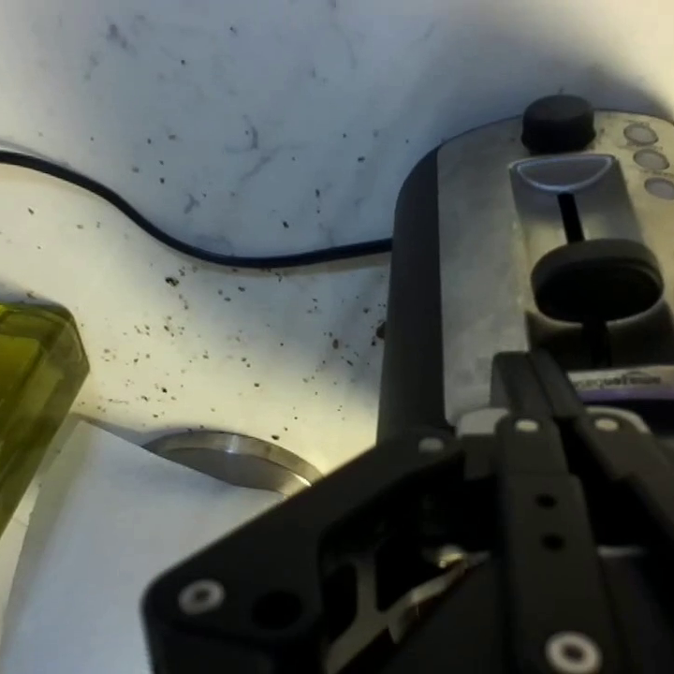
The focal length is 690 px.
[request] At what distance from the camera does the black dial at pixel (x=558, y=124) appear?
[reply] 10.5 in
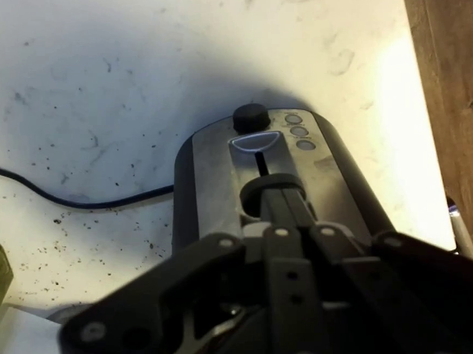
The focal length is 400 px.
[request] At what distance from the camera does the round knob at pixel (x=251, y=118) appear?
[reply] 11.9 in
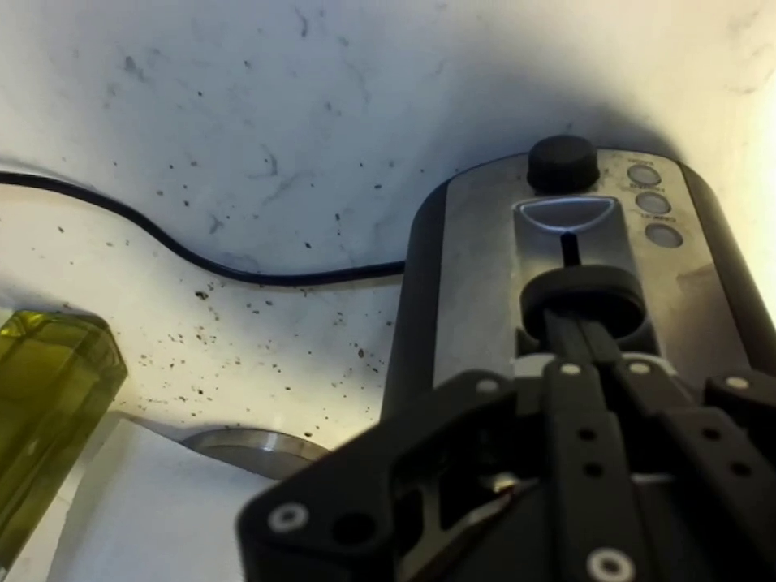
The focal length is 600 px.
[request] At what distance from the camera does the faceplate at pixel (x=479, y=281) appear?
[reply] 8.2 in
